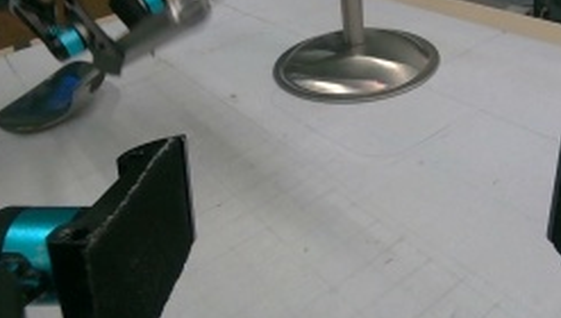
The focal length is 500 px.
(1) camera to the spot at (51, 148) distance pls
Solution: Roughly 39.8 centimetres
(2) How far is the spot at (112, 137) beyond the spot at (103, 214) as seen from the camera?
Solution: Roughly 32.6 centimetres
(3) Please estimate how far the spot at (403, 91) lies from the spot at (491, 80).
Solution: Roughly 7.2 centimetres
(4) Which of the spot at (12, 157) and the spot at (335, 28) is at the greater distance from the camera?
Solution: The spot at (335, 28)
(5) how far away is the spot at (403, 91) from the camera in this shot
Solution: Roughly 38.1 centimetres
